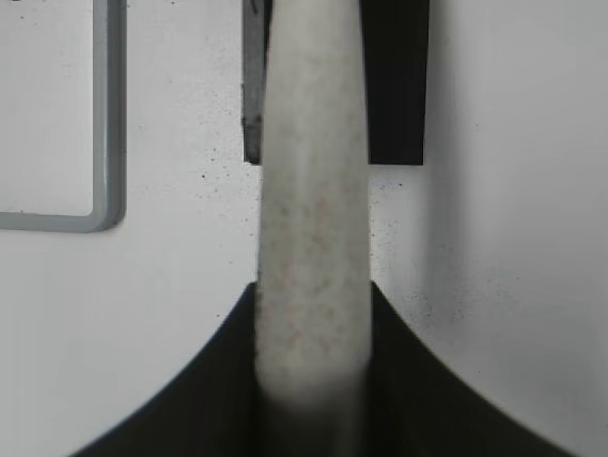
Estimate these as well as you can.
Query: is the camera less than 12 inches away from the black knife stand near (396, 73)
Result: Yes
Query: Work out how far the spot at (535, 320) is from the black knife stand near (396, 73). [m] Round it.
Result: 0.12 metres
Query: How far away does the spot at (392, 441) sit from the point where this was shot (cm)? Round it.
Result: 7 centimetres
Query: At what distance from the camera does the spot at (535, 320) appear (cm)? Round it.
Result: 23 centimetres
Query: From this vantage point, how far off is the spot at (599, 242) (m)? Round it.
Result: 0.22 metres
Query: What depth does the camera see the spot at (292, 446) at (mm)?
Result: 80 millimetres
